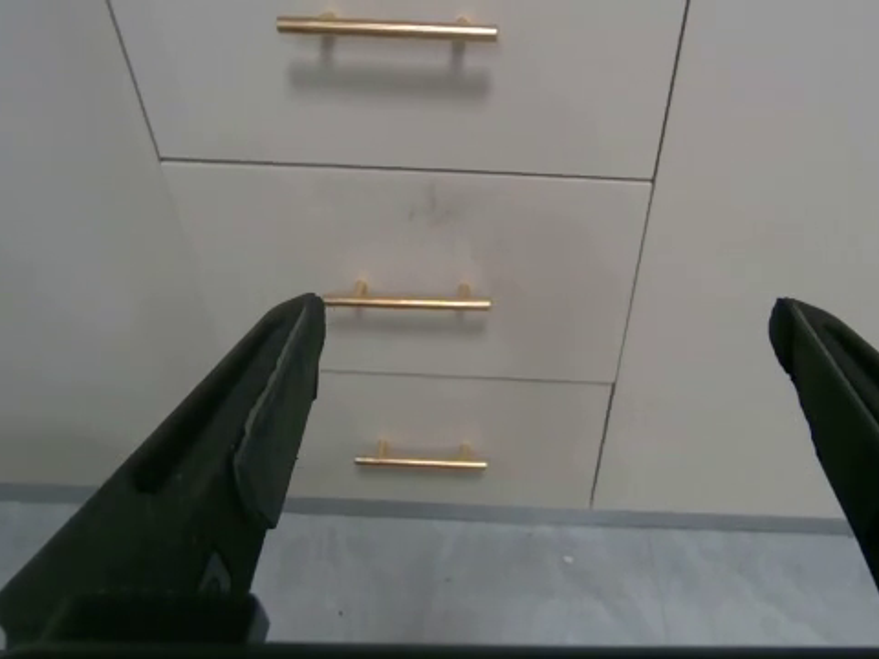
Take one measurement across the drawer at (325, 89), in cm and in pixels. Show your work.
Actual size ≈ 38.8 cm
Edge pixels: (140, 89), (667, 89)
Apparent size = 667 − 140 = 527 px
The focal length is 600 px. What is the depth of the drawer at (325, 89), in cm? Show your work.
Distance = focal length × actual size / apparent size = 600 × 38.8 / 527 = 44.2 cm
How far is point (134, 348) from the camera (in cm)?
62.4
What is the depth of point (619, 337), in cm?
57.9
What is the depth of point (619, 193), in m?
0.480
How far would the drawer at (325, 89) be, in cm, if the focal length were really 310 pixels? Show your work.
Distance = focal length × actual size / apparent size = 310 × 38.8 / 527 = 22.8 cm
